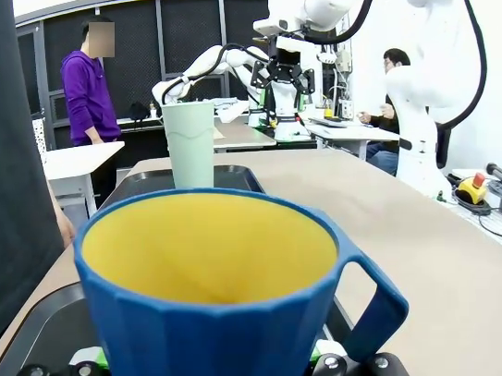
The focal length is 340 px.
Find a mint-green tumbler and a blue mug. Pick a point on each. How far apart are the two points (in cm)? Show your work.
Mint-green tumbler: at (190, 143), depth ≈ 52.0 cm
Blue mug: at (217, 314), depth ≈ 6.0 cm
Offset in the image plane ≈ 15.0 cm
Depth offset = 52.0 − 6.0 = 46.0 cm
Distance = √(offset in the image plane² + depth offset²) = √(15.0² + 46.0²) = 48.4 cm
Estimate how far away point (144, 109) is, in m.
3.896
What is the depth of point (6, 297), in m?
0.321
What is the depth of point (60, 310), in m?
0.276
